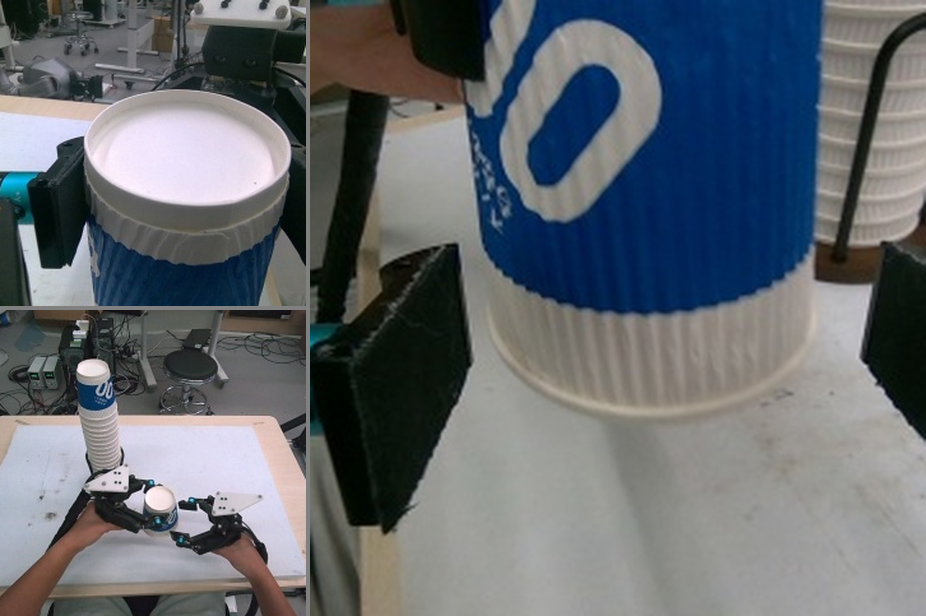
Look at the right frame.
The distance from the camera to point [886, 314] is 0.105 m.
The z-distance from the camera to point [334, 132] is 2.200 m.
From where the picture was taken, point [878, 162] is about 0.264 m away.
